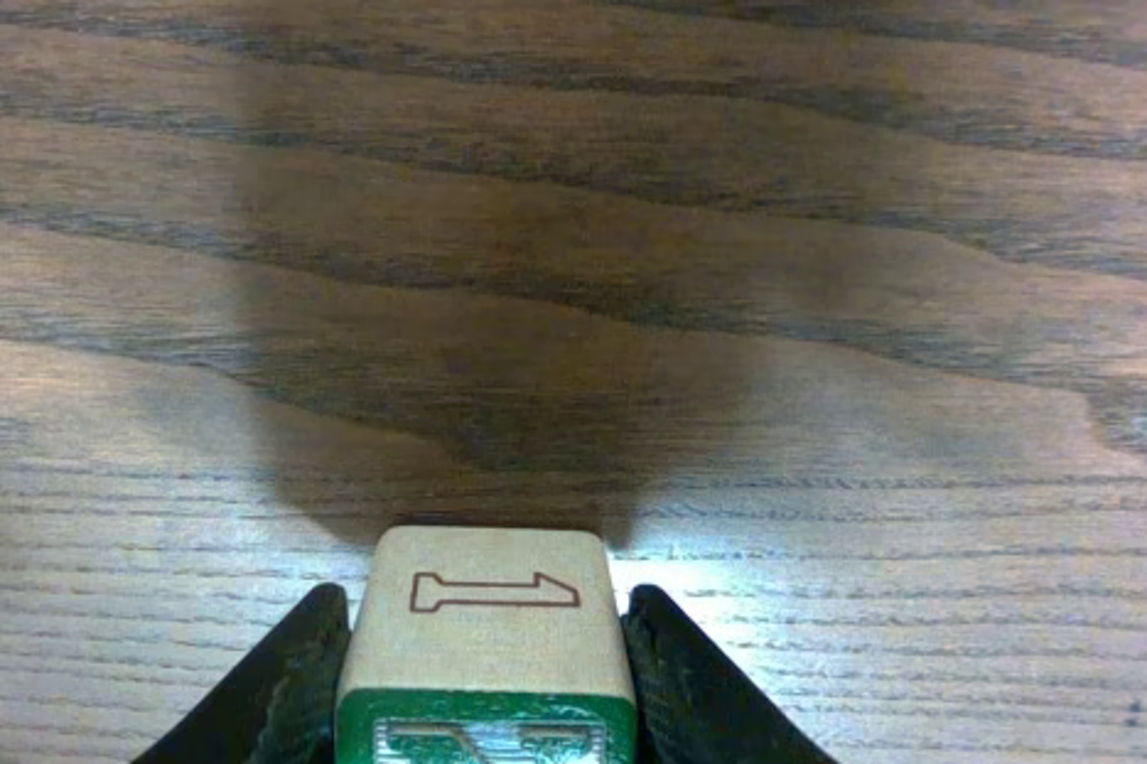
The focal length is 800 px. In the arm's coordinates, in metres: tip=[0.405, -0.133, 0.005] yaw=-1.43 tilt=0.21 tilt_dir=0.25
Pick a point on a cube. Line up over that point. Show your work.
Cube: at (485, 701)
Spot straight below the gripper: (469, 632)
Error right in the picture ≈ 0.003 m
Error up in the picture ≈ 0.005 m (as if seen from straight overhead; perspective puts the point's pixel below the landing spot)
Picture right, in the arm's axes = (cos(yaw), sin(yaw)) = (cos(-1.43), sin(-1.43)) = (0.140, -0.990)
Picture up, in the arm's axes = (-sin(yaw), cos(yaw)) = (0.990, 0.140)
Move = error right × picture right + error up × picture up = 0.003 × (0.140, -0.990) + 0.005 × (0.990, 0.140) = (0.005, -0.002) m
New position = tip + move = (0.405, -0.133) + (0.005, -0.002) = (0.410, -0.135) m
Distance to move = √(0.005² + (-0.002)²) = 0.005 m
Lined up already (within 0.02 m)? 0.005 < 0.02, so yes
